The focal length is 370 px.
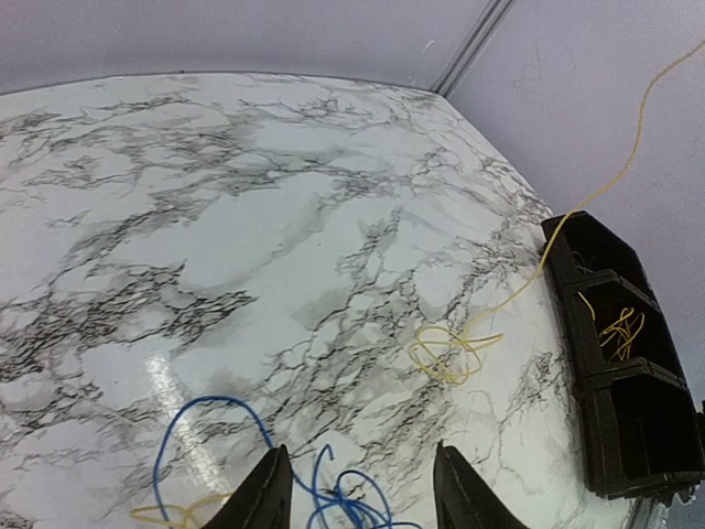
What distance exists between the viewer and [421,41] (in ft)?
1.92

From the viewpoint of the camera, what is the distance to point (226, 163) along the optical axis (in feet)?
1.03

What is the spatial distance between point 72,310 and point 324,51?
0.50 metres

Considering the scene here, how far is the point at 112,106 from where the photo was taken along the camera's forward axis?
0.966 feet

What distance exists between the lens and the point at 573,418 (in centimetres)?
31.5

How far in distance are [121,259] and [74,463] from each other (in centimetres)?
13.7

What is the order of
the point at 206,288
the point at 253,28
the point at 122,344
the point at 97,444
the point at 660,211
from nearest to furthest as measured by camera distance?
the point at 97,444, the point at 122,344, the point at 206,288, the point at 253,28, the point at 660,211

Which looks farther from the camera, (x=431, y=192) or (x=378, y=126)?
(x=378, y=126)

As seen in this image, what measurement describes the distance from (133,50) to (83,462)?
430 mm

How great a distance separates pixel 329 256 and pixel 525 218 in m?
0.35

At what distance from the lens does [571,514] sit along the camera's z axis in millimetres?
245

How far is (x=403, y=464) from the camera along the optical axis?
0.22 meters

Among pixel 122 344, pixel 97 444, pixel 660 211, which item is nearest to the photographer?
pixel 97 444

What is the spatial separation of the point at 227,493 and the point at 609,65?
0.77 metres

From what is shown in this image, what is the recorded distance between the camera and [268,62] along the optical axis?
0.47m

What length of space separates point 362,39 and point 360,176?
304 mm

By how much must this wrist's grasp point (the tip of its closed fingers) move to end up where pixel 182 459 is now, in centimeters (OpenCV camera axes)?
(-9.7, 4.9, 7.7)

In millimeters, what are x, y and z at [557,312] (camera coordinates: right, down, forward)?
(242, 49, 409)

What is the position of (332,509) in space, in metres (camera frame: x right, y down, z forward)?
(-0.016, 0.138, 0.186)

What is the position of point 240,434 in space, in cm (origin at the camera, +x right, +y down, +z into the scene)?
(-6.8, 9.3, 19.3)

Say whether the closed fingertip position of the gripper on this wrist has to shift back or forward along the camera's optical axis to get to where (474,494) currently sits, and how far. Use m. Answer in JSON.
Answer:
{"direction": "back", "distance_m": 0.027}

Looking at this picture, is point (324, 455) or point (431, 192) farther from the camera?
point (431, 192)

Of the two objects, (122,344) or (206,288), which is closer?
(122,344)

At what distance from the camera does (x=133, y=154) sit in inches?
10.76

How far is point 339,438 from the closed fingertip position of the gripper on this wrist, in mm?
134

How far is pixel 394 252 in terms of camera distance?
0.34 metres

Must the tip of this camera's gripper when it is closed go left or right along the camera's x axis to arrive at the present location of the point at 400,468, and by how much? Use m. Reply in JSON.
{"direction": "right", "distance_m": 0.026}
